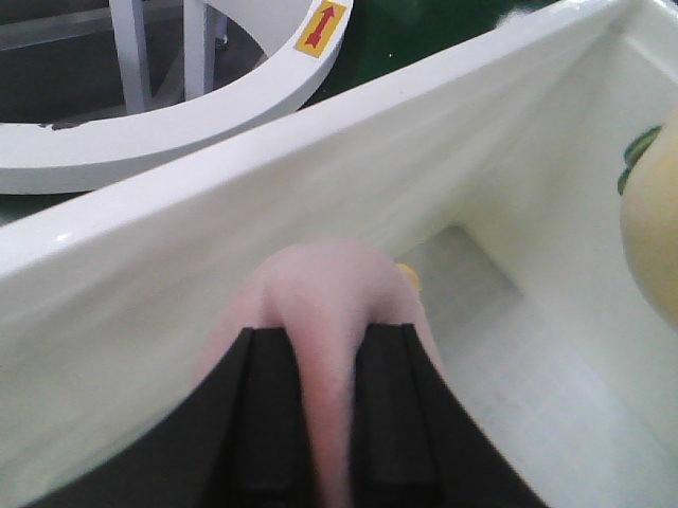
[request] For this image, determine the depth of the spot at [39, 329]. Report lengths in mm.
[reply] roughly 135 millimeters
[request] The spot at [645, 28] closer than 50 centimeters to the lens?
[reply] yes
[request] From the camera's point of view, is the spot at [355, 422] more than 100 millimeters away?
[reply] no
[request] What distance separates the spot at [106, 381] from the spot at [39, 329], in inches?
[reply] roughly 2.6 inches
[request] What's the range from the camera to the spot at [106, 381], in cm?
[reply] roughly 19.3 centimeters
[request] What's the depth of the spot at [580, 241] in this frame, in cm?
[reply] roughly 33.1 centimeters
